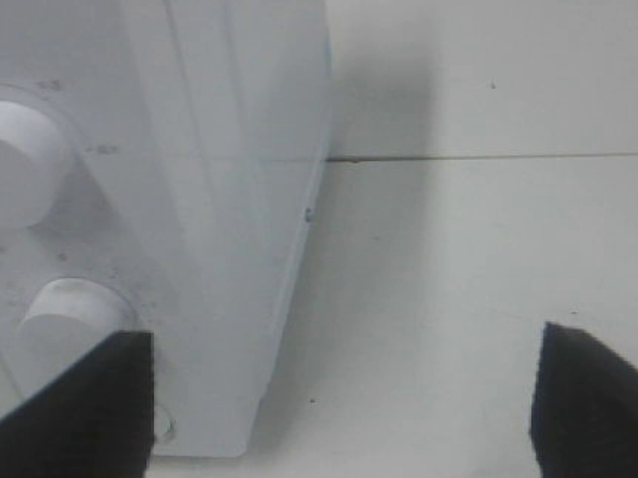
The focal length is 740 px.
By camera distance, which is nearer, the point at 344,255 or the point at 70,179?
the point at 70,179

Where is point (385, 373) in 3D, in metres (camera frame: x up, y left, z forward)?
(-0.069, -0.035, 0.387)

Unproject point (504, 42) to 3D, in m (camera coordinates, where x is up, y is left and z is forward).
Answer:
(0.177, -0.167, 0.651)

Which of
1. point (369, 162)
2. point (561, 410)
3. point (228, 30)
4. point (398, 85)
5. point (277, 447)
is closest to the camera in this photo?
point (561, 410)

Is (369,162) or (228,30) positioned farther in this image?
(369,162)

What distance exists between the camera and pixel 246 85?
328 millimetres

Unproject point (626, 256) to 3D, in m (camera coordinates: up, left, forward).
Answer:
(-0.010, -0.181, 0.433)

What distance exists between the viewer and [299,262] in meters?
0.45

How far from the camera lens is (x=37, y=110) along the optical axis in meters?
0.23

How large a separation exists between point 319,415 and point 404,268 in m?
0.11

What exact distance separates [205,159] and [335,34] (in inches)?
18.03

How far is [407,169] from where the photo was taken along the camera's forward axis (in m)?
0.52

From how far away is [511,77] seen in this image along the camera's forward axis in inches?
23.72

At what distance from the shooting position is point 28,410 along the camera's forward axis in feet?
0.30

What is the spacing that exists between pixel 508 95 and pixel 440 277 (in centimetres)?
21.5

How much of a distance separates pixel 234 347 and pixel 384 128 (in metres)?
0.29

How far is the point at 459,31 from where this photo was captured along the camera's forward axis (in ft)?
2.21

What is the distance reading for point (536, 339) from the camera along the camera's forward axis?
0.39 m

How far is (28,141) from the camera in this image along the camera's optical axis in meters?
0.23

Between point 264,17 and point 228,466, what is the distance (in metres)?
0.21

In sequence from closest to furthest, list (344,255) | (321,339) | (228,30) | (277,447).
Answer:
(228,30) < (277,447) < (321,339) < (344,255)

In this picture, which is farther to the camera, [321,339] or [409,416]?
[321,339]

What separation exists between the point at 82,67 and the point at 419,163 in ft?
1.10
